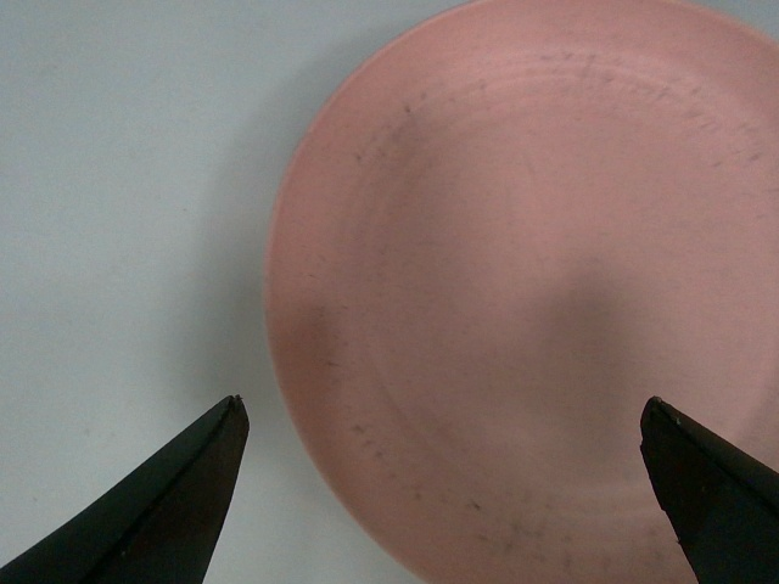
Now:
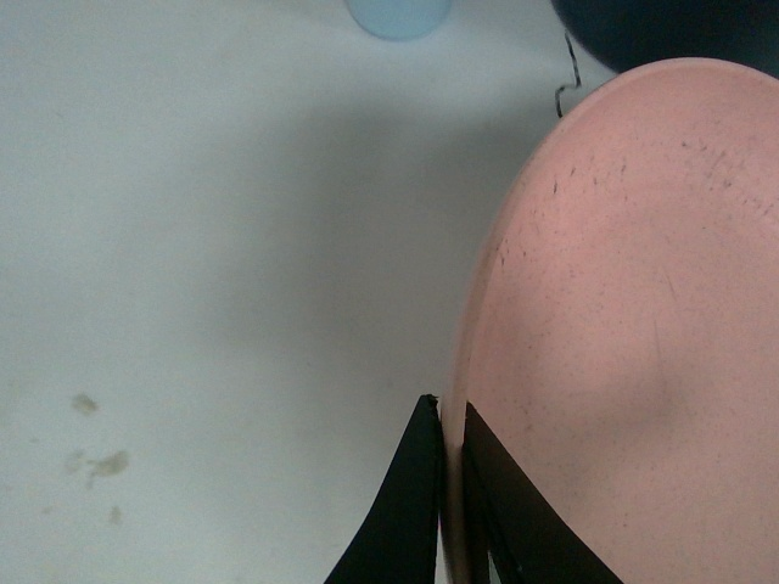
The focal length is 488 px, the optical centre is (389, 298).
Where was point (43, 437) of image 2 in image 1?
out of view
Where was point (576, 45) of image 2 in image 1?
out of view
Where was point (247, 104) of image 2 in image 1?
out of view
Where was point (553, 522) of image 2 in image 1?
on the gripper
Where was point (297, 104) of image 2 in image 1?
out of view
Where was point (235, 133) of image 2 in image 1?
out of view
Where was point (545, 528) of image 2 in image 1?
on the gripper
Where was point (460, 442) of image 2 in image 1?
on the gripper
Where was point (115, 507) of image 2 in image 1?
out of view
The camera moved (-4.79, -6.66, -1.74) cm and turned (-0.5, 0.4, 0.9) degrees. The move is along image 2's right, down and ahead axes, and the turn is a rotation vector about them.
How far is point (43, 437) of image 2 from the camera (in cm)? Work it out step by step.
Match in image 1: out of view, so can't triangulate
Depth by eye ≈ 22.1 cm
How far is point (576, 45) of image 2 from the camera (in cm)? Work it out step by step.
Match in image 1: out of view, so can't triangulate
Depth by eye ≈ 25.5 cm
